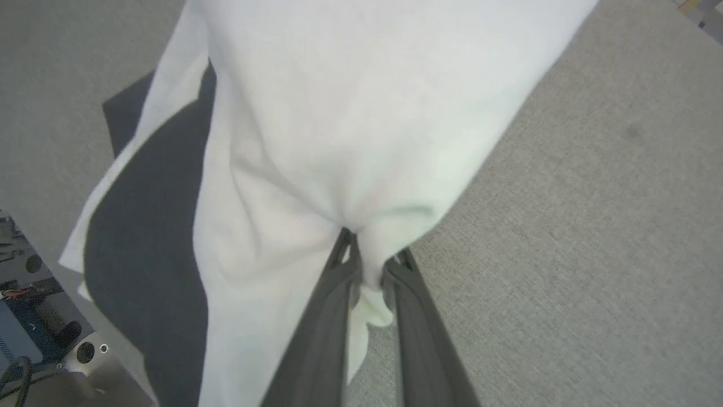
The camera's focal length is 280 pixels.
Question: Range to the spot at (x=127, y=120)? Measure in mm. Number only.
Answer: 169

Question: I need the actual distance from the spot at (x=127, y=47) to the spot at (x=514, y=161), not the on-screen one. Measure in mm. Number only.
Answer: 259

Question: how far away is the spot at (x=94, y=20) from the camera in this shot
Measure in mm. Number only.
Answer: 183

